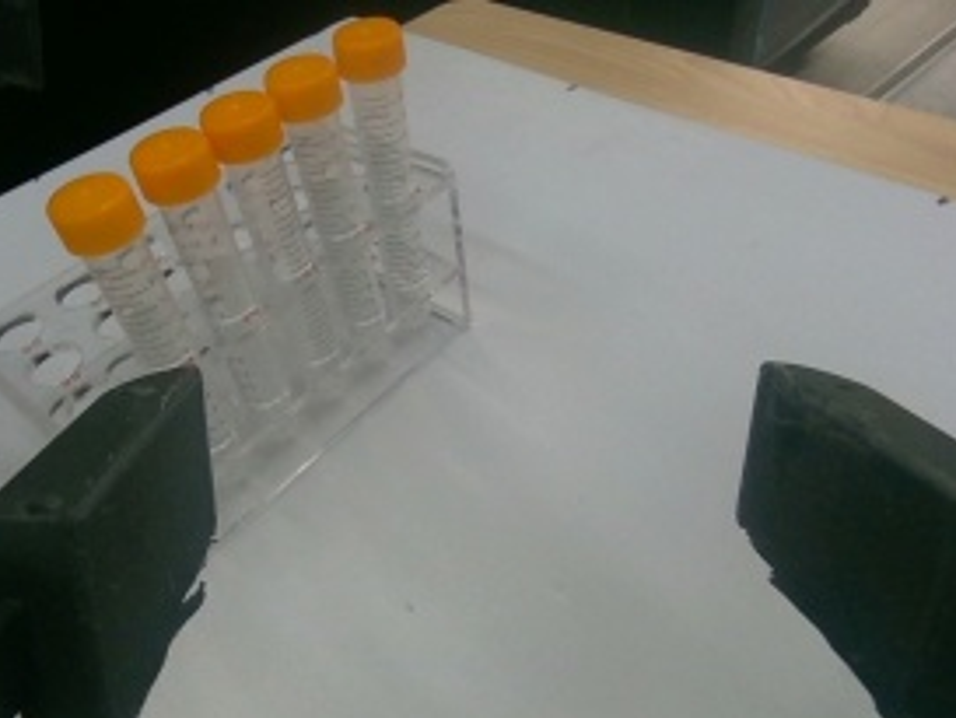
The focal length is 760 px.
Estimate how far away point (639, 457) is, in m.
0.258
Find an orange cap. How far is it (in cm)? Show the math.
Pixel: (96, 218)
Edge pixels: (78, 178), (114, 251)
Apparent size = sqrt((114 - 78)^2 + (251 - 178)^2) = 81 px
True size: about 2.0 cm
Depth = focal length * true size / apparent size = 760 * 2.0 / 81 = 18.8 cm
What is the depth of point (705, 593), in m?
0.222
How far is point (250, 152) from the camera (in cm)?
20.2
